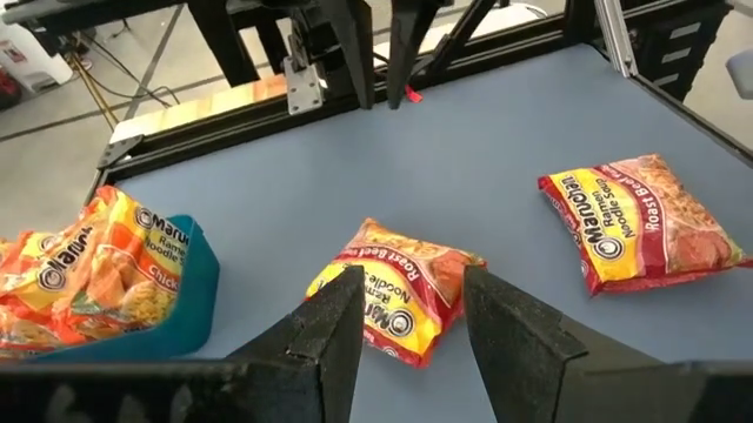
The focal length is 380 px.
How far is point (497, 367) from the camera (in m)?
0.082
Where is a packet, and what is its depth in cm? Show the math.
Pixel: (414, 268)
Edge pixels: (339, 255), (455, 317)
Size in pixels = √((455 - 339)² + (317 - 255)²) = 132 px
True size ≈ 11.3 cm
Distance from the camera = focal length · true size / size in pixels = 380 · 11.3 / 132 = 32.5 cm
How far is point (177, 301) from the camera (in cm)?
31.7
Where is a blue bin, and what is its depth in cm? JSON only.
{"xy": [166, 341], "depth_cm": 32.0}
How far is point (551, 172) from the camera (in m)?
0.411
